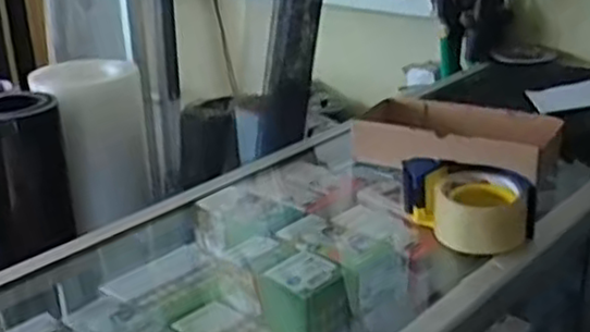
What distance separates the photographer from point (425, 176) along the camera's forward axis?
0.860 metres

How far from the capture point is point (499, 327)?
2.873 feet

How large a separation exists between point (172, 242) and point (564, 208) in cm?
47.0

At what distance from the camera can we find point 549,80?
1.505 m

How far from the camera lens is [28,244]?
164.4cm

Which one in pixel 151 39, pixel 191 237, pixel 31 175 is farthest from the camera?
pixel 151 39

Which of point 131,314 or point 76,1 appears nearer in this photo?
point 131,314

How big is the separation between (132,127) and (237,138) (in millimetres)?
479

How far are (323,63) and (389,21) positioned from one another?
0.803ft

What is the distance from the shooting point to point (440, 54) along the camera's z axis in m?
1.640

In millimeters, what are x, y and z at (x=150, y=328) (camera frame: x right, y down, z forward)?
(-148, 166, 795)

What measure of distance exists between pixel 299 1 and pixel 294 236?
0.516 meters

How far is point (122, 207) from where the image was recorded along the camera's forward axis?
6.085ft

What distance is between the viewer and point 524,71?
1535mm

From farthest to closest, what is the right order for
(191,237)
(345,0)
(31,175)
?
(345,0), (31,175), (191,237)

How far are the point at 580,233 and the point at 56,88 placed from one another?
122.5cm

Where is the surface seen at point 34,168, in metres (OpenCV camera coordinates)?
(-0.542, 0.004, 1.615)

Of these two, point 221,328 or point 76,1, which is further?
point 76,1

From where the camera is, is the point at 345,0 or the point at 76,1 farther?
the point at 76,1

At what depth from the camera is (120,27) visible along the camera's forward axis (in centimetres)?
219.5

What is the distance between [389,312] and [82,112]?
117.6 cm

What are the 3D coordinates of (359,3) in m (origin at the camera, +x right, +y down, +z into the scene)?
(0.150, -0.375, 1.782)

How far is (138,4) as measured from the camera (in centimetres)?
217.6
